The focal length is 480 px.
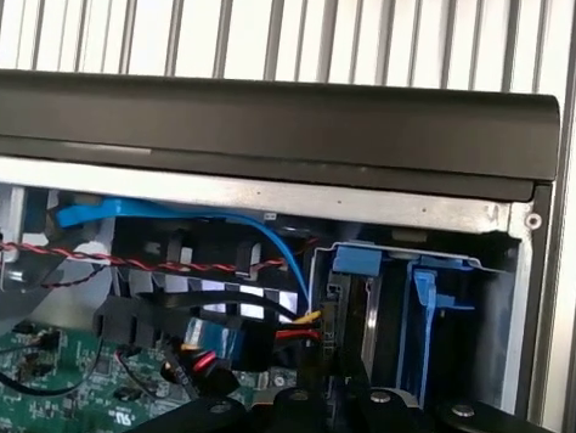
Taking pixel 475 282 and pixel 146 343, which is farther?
pixel 146 343

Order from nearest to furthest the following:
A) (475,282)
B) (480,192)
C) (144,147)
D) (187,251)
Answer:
(480,192) < (144,147) < (475,282) < (187,251)

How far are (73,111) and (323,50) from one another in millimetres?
213

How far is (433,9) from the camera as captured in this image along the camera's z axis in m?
0.336

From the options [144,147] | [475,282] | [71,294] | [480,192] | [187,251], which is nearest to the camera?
[480,192]

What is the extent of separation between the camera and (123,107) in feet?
0.595

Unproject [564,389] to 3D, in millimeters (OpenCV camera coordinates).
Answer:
(175, 110, 296)

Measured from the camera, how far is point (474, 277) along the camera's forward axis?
201 mm

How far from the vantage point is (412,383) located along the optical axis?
20.2 centimetres

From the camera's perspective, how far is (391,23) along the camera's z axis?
34.2 centimetres

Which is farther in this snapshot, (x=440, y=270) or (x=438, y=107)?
(x=440, y=270)

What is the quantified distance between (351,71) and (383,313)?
7.93 inches

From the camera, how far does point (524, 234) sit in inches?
5.90

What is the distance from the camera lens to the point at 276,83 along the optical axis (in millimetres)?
175

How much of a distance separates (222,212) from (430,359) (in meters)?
0.107

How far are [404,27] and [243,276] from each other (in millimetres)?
221

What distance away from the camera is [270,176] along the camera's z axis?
16.8cm

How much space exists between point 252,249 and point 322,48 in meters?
0.188

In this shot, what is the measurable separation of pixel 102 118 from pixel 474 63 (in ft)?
0.834

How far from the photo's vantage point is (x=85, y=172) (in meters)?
0.185

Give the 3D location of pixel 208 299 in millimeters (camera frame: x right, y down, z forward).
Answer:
(-41, 43, 248)

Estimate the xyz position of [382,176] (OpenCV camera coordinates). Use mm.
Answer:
(31, -13, 160)

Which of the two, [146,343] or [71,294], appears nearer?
[146,343]
